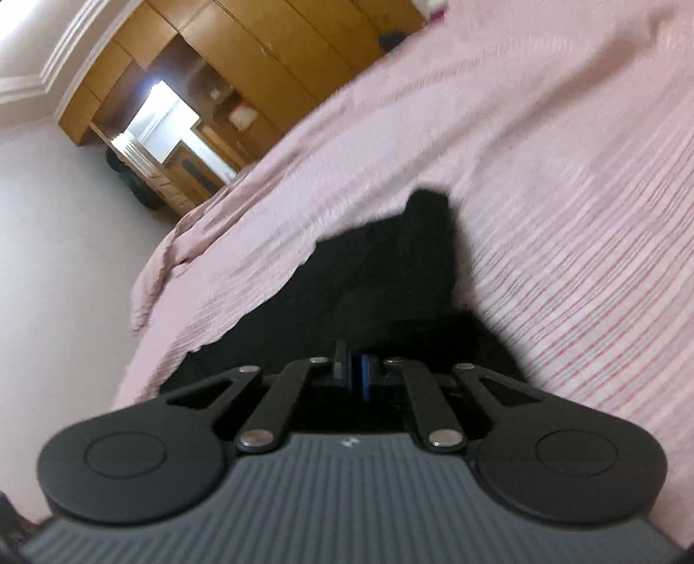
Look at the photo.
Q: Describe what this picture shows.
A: A gripper is positioned at a piece of black cloth lying on a pale pink striped bed cover, with wooden cabinets and a mirror in the background.
Q: Which has the larger distance to the camera, the point at (555, 63) or the garment located at (391, 278)?
A: The point at (555, 63).
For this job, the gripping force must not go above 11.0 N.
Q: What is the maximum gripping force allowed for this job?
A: 11.0 N
Q: What depth does the camera see the point at (577, 389) at?
A: Approx. 0.101 m.
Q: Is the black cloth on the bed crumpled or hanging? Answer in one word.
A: Crumpled
